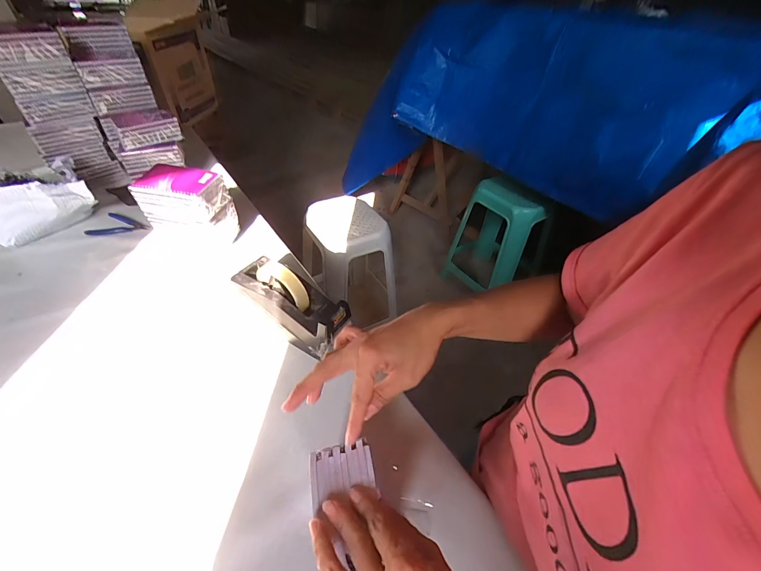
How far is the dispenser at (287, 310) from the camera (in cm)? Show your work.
Endpoints: (244, 266), (331, 348)
Real size ≈ 19.2 cm
Size in pixels = √((331 − 244)² + (348 − 266)²) = 120 px
Focal length ≈ 330 px
Distance from the camera = focal length × real size / size in pixels = 330 × 19.2 / 120 = 52.8 cm
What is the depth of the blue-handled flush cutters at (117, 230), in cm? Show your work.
Endpoints: (84, 234), (146, 224)
Real size ≈ 14.3 cm
Size in pixels = √((146 − 84)² + (234 − 224)²) = 63 px
Distance from the camera = focal length × real size / size in pixels = 330 × 14.3 / 63 = 74.9 cm
